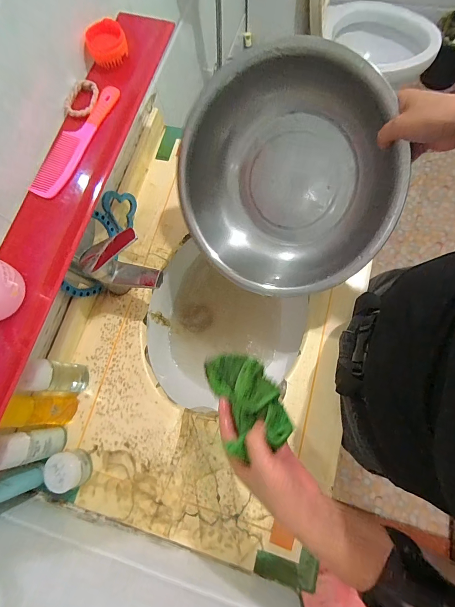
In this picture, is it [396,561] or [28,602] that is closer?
[396,561]

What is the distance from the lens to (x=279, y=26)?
1199mm

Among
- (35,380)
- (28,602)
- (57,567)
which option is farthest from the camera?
(35,380)

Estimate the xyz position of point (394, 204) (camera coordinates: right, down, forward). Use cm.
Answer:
(22.2, -13.2, 42.0)

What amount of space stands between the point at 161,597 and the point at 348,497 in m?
0.958

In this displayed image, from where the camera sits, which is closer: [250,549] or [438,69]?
[250,549]

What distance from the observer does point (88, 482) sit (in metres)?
0.546

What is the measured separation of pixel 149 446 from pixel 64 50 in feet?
2.080

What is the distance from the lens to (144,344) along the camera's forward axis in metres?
0.610

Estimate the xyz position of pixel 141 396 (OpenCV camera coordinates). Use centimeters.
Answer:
(-15.6, 17.1, 57.9)

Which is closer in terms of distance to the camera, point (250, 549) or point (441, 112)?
point (441, 112)

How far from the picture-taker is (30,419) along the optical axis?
0.482 meters

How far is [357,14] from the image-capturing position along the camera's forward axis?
124.1cm

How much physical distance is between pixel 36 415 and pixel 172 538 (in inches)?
11.62

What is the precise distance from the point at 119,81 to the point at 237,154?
230 mm

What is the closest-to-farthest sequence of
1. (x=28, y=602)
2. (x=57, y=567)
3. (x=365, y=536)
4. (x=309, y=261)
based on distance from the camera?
(x=365, y=536)
(x=28, y=602)
(x=57, y=567)
(x=309, y=261)

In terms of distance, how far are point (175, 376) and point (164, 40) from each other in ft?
2.100

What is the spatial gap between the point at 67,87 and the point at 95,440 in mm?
576

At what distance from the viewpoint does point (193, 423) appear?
1.845 feet

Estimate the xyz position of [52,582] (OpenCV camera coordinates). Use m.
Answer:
(-0.202, 0.321, 0.365)

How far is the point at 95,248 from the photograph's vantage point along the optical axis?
0.534 metres

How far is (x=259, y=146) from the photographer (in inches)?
21.56

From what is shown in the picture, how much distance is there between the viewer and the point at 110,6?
0.524 metres
